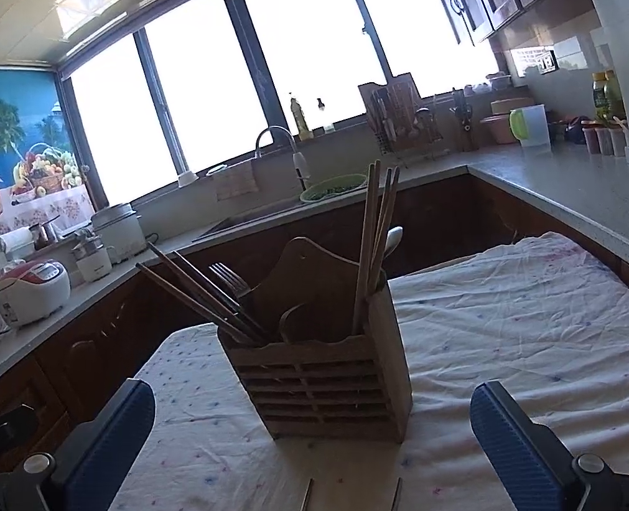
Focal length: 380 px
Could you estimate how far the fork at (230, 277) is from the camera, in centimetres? 38.4 cm
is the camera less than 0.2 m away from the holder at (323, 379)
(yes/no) no
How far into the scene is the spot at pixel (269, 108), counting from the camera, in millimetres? 2035 mm
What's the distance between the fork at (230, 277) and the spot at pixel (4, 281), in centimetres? 129.1 cm
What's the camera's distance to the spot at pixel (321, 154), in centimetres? 187.8 cm
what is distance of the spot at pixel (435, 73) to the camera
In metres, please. 1.837 m
